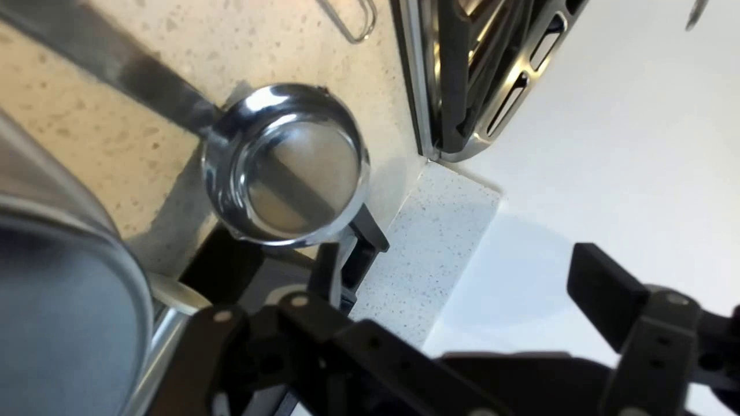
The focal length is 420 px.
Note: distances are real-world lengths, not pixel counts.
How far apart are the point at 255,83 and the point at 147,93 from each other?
52 mm

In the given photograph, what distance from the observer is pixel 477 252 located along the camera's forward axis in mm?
512

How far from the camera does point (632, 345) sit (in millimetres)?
90

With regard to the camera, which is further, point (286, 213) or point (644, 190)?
point (644, 190)

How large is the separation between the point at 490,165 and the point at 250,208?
0.41 metres

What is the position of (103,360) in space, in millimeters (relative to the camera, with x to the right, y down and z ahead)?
(-77, 43, 120)

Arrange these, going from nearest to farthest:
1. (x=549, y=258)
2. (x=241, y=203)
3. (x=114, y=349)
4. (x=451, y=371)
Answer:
(x=451, y=371) → (x=114, y=349) → (x=241, y=203) → (x=549, y=258)

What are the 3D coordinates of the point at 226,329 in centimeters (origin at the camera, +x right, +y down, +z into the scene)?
(-3.5, 2.8, 10.1)

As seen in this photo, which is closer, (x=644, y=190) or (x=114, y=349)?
(x=114, y=349)

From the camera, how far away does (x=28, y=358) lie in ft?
0.32

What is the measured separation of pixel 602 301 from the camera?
138 mm

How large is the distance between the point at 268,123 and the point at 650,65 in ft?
1.78

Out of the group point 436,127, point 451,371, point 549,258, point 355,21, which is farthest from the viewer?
point 549,258

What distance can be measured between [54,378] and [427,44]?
26.6cm

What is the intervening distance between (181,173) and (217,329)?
0.09 meters

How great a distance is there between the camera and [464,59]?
11.79 inches

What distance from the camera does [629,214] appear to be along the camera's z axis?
0.49 metres

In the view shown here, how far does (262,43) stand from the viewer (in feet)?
0.58

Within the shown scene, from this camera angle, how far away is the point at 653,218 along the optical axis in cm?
49.1

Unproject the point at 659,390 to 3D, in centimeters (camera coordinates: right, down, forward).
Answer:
(5.1, 3.2, 7.5)

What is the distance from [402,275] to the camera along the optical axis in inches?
20.02

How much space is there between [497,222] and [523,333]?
0.433 feet

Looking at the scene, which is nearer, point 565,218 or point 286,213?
point 286,213
